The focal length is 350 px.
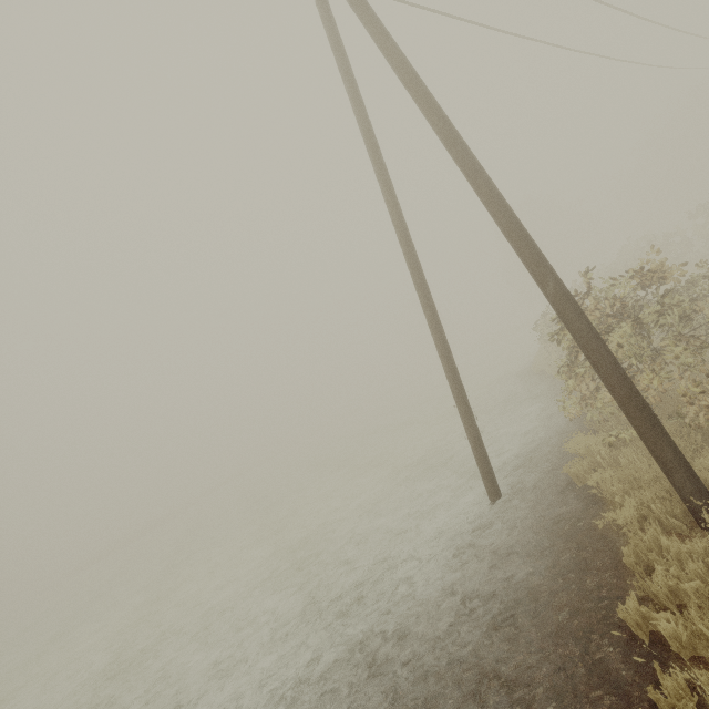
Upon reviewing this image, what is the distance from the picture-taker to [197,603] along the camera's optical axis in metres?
11.6

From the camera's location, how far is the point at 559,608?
13.8ft

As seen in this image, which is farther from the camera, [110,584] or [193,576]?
[110,584]

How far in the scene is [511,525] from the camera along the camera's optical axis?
638 cm

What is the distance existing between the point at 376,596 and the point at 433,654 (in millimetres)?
2159

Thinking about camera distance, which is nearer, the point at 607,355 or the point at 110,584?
the point at 607,355

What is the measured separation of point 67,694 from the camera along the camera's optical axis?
9.88 meters

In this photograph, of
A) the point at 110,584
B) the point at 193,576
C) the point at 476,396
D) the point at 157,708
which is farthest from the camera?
the point at 110,584

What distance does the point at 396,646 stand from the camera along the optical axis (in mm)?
5047

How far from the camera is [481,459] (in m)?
7.28

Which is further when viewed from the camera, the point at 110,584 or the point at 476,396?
the point at 110,584

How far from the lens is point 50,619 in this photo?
22.7m

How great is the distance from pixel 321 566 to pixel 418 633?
4.77 m

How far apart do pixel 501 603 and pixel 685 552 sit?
7.27ft

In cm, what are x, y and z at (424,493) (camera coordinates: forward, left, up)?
(1030, -204, -404)

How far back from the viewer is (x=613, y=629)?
3.63 meters

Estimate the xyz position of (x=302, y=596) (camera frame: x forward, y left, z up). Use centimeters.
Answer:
(813, 118, -555)

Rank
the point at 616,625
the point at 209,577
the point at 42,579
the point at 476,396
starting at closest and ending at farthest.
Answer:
the point at 616,625
the point at 209,577
the point at 476,396
the point at 42,579

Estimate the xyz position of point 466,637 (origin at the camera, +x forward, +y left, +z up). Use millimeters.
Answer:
(4523, -1435, -3612)
